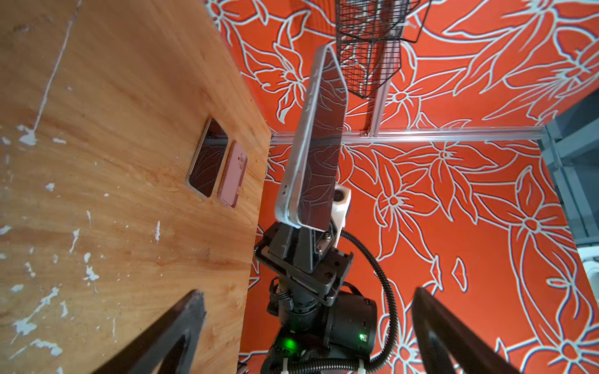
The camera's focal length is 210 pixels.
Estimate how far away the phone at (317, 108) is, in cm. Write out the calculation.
Physical size ≈ 14.9 cm
Endpoints: (300, 227), (327, 45)
Size in the image = sqrt((327 - 300)^2 + (227 - 45)^2) = 184 px
Distance = focal length * physical size / size in the image = 210 * 14.9 / 184 = 17.0 cm
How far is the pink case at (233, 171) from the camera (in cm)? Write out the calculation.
Physical size ≈ 15.1 cm
Endpoints: (225, 204), (240, 146)
Size in the image = sqrt((240 - 225)^2 + (204 - 146)^2) = 60 px
Distance = focal length * physical size / size in the image = 210 * 15.1 / 60 = 52.9 cm
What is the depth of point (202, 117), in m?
0.419
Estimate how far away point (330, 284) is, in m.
0.201
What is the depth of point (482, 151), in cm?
73.4
